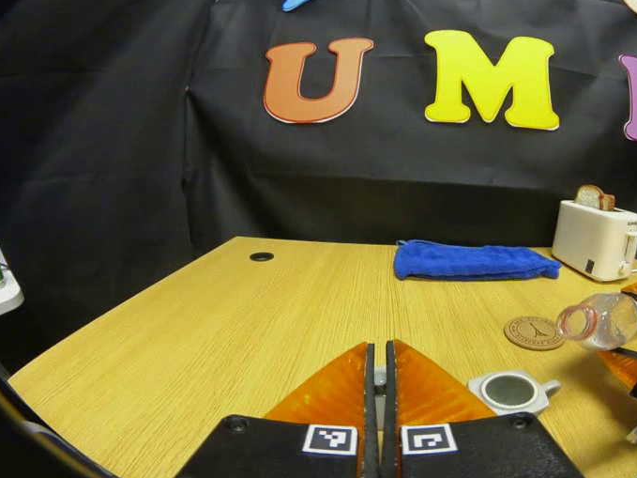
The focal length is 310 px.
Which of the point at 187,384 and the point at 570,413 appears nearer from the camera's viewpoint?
the point at 570,413

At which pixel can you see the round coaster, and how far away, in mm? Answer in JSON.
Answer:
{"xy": [534, 331], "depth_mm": 304}

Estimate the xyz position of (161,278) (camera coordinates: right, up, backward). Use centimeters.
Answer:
(-46.7, -13.4, -79.2)

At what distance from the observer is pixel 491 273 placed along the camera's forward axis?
1.602ft

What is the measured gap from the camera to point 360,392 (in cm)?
10.2

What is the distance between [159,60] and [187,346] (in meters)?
0.833

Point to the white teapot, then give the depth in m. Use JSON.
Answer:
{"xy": [513, 392], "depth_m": 0.168}

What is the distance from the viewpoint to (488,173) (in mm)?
600

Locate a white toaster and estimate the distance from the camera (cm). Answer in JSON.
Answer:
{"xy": [598, 239], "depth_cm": 38.6}

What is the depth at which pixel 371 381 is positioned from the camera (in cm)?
10.9

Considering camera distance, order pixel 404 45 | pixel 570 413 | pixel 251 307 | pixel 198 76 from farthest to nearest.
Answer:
pixel 198 76 → pixel 404 45 → pixel 251 307 → pixel 570 413

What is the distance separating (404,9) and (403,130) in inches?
16.70

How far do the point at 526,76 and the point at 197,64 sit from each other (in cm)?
95.0

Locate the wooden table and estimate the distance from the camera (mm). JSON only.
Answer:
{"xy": [208, 329], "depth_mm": 361}

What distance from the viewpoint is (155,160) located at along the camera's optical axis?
28.63 inches

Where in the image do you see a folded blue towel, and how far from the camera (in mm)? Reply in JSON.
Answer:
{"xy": [476, 262], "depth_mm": 503}

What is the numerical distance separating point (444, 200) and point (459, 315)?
1.211 ft

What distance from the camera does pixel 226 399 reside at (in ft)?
0.778

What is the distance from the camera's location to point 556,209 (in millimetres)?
560

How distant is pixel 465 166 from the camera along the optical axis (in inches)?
24.29

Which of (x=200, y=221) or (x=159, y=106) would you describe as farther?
(x=200, y=221)

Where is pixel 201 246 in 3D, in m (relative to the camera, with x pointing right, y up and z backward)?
(-0.373, -0.030, -0.899)
